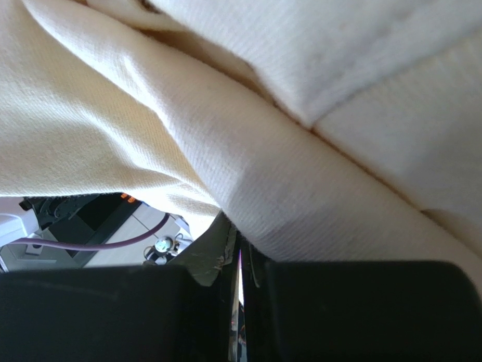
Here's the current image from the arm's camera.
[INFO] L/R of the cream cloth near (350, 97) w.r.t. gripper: right
